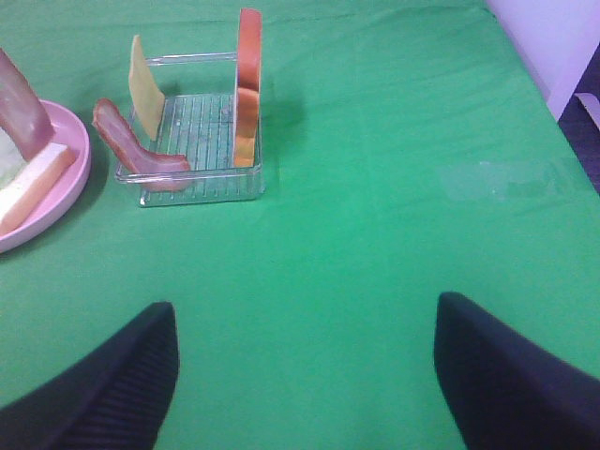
Which of these two is further from the camera: the point at (591, 130), the point at (546, 282)?

the point at (591, 130)

From the point at (276, 116), how far is the point at (7, 379)?

35.2 centimetres

Give me the range from the camera to the point at (345, 147).

50.3 centimetres

Is the point at (589, 123) or is the point at (7, 379) the farther one from the camera?

the point at (589, 123)

Find the distance between the point at (276, 116) and the camera.

53.5 centimetres

what is distance of the point at (68, 187) to the camera

43.9 centimetres

